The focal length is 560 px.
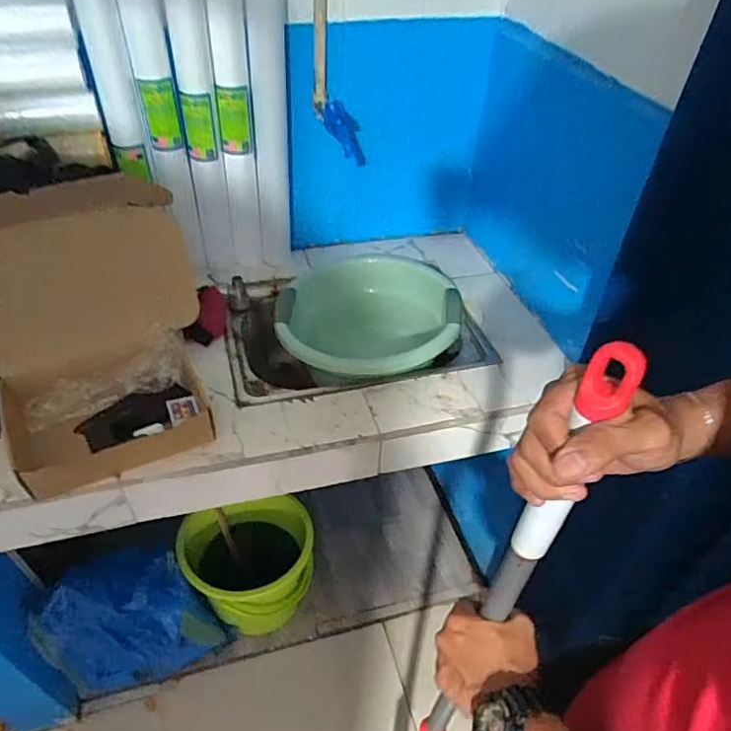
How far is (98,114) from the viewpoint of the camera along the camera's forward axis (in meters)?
1.026

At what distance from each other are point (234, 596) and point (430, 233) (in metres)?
0.963

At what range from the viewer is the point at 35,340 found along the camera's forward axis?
34.66 inches

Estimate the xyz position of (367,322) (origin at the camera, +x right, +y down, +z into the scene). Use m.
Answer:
(0.003, -0.082, 1.239)

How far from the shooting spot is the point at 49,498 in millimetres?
776

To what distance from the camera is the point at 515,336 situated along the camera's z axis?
107.6 cm

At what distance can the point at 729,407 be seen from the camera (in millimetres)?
390

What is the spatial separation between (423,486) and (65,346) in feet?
3.763

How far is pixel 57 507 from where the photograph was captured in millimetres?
792

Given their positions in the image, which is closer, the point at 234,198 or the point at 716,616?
the point at 716,616

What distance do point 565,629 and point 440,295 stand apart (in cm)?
73.9

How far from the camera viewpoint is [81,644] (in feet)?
3.574

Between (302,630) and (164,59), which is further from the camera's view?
(302,630)

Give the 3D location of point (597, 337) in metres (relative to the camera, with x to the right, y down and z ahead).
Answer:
(0.337, -0.032, 0.841)

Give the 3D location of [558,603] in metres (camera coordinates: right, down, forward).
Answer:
(0.253, 0.314, 0.700)

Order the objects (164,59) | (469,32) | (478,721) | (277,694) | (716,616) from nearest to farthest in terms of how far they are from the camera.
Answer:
(716,616) → (478,721) → (164,59) → (469,32) → (277,694)

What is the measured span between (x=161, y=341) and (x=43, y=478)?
0.283 m

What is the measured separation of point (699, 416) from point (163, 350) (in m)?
0.781

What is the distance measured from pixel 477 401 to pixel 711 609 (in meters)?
0.616

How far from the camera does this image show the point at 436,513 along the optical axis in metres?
1.752

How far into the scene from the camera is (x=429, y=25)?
1135 millimetres

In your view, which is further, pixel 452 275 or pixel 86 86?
pixel 452 275

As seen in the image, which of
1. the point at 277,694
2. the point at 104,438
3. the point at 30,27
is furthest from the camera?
the point at 277,694
